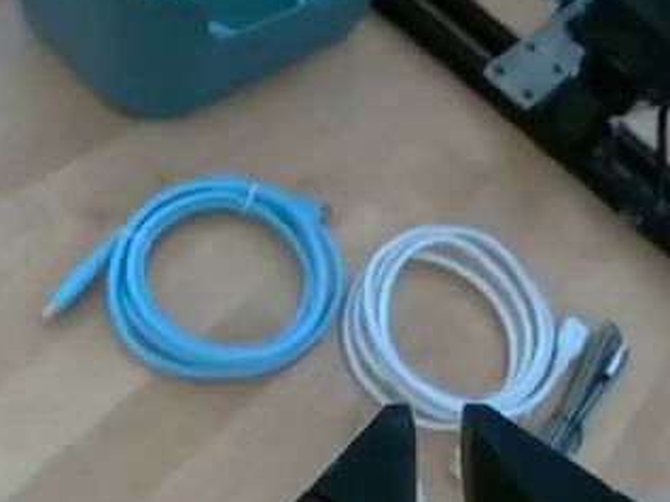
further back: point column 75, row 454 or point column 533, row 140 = Point column 533, row 140
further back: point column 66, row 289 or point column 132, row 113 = Point column 132, row 113
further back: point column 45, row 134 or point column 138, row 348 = Point column 45, row 134
